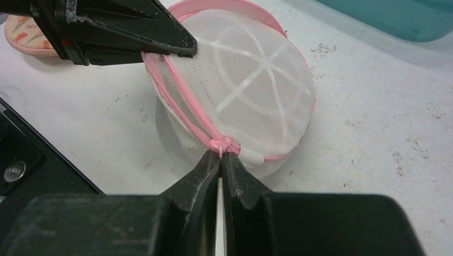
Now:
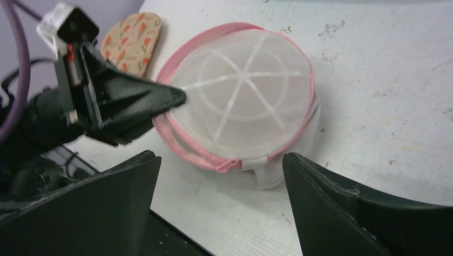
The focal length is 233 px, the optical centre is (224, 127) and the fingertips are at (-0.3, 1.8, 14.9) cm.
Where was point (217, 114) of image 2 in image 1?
[227, 86]
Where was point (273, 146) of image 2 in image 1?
[271, 150]
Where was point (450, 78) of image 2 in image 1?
[403, 128]
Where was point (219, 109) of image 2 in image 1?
[232, 82]
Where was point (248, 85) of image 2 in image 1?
[269, 75]
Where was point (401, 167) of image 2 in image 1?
[352, 191]
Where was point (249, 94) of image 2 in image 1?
[266, 84]
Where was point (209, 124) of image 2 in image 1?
[214, 91]
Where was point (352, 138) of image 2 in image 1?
[319, 155]
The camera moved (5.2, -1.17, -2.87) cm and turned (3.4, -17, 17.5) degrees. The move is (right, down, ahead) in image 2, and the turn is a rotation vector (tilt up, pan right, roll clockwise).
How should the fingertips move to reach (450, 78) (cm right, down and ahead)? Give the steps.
Same point in image 1: (403, 128)
Lens distortion: small
With the camera's turn undone = (403, 128) rotated by (-3.4, 17, -17.5) degrees = (538, 59)
Parallax in x = 538 - 450 = 88 px
Pixels from centre = 538 - 224 = 314 px
Depth = (focal length * move right - pixels from centre * move ahead) / parallax = (233 * 5.2 - 314 * (-2.87)) / 88 = (1211.6 - (-901.18)) / 88 = 2112.78 / 88 = 24.0 cm
Right of the camera ~ 23.6 cm
Down from the camera ~ -5.1 cm
Offset = (right, down, depth) - fingertips = (23.6, -5.1, 24.0) - (-0.3, 1.8, 14.9) = (23.9, -6.9, 9.1) cm
Between the fingers? no
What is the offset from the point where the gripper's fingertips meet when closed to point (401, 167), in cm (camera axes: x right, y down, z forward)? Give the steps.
Same point in image 1: (352, 191)
Lens distortion: small
With the camera's turn undone = (352, 191) rotated by (-3.4, 17, -17.5) degrees = (488, 159)
Parallax in x = 488 - 401 = 87 px
Pixels from centre = 488 - 224 = 264 px
Depth = (focal length * move right - pixels from centre * move ahead) / parallax = (233 * 5.2 - 264 * (-2.87)) / 87 = (1211.6 - (-757.68)) / 87 = 1969.28 / 87 = 22.6 cm
Right of the camera ~ 17.5 cm
Down from the camera ~ 4.0 cm
Offset = (right, down, depth) - fingertips = (17.5, 4.0, 22.6) - (-0.3, 1.8, 14.9) = (17.8, 2.2, 7.7) cm
Between the fingers? no
